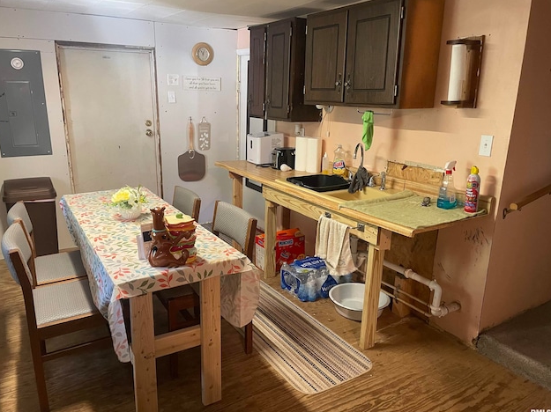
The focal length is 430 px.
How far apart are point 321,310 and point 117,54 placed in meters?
2.92

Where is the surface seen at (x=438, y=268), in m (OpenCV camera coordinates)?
(1.02, 0.40, 2.70)

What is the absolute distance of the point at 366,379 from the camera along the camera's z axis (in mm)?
2282

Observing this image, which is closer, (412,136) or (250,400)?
(250,400)

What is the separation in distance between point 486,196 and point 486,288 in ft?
1.75

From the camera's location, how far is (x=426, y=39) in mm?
2454

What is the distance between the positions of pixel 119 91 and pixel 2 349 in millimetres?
2448

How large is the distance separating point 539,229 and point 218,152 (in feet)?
10.2

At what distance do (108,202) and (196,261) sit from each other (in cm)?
119

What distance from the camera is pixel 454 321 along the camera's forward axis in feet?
8.70

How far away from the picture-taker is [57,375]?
227cm

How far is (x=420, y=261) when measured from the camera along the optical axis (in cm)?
278

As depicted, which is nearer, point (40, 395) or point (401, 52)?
point (40, 395)

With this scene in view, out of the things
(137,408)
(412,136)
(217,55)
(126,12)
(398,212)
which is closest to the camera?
(137,408)

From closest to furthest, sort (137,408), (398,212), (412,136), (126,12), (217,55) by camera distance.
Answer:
(137,408)
(398,212)
(412,136)
(126,12)
(217,55)

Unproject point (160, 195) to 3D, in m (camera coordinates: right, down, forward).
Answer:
(-1.19, -0.11, 4.47)

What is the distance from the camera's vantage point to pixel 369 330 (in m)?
2.51

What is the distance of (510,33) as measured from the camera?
2.17m

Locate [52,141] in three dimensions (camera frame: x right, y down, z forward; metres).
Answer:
(-1.95, -0.57, 3.77)

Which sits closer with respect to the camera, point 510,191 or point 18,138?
point 510,191

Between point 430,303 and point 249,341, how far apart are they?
1.19 metres

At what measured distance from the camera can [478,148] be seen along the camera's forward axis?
2385 mm

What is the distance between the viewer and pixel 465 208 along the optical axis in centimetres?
234
